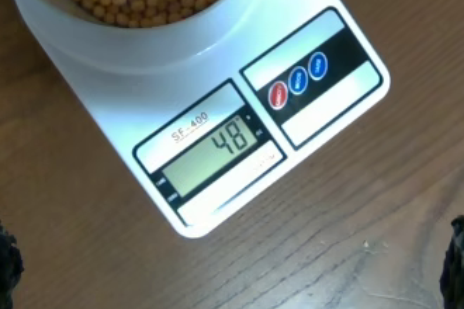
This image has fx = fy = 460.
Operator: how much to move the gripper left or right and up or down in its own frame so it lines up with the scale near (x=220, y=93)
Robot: left 0.7 centimetres; down 3.8 centimetres
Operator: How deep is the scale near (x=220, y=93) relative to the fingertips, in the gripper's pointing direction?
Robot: 15.5 centimetres
